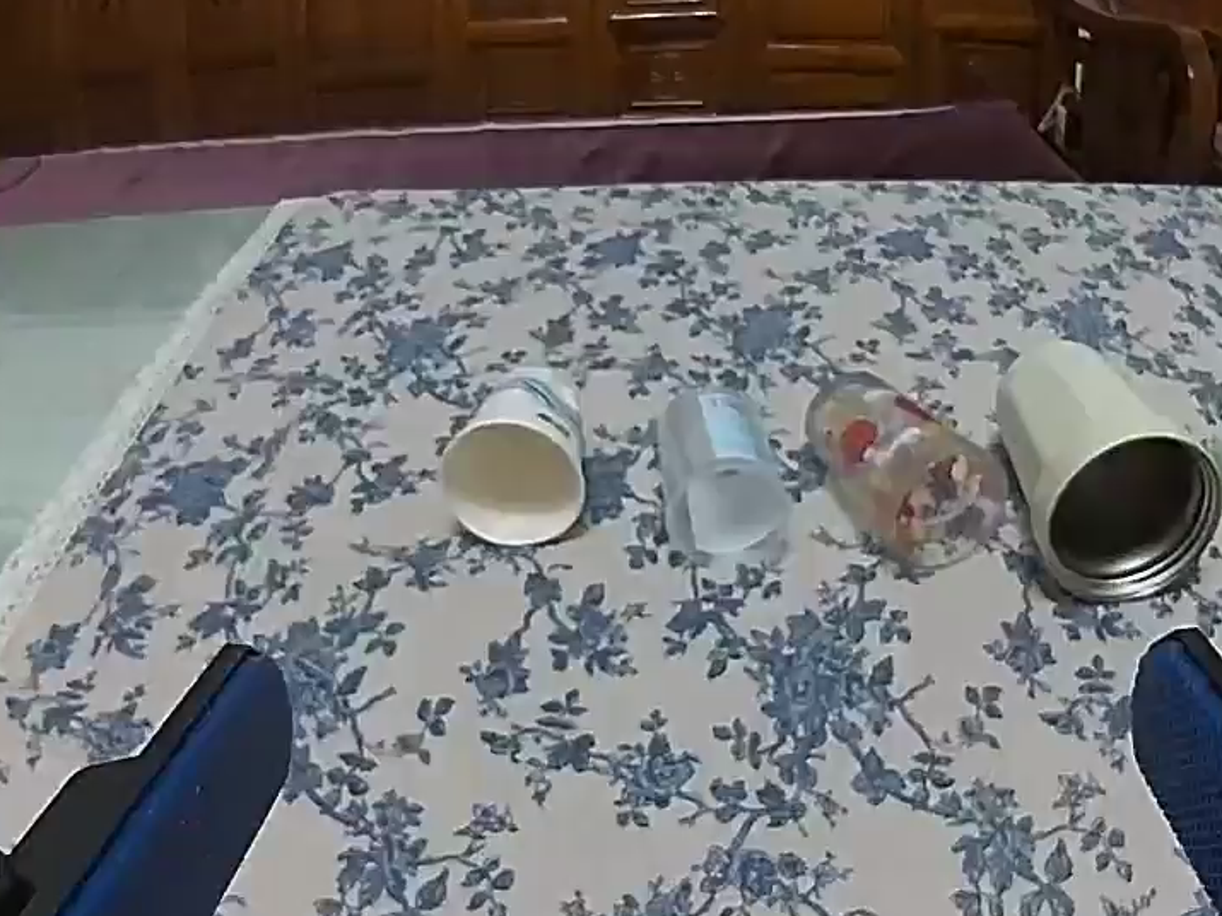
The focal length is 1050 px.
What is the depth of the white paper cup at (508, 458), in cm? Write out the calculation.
Physical size ≈ 6.8 cm
Edge pixels: (442, 462), (581, 454)
Apparent size = √((581 − 442)² + (462 − 454)²) = 139 px
Depth = focal length × physical size / apparent size = 1050 × 6.8 / 139 = 51.4 cm
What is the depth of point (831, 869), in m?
0.347
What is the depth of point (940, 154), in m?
1.349
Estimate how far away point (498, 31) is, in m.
1.504
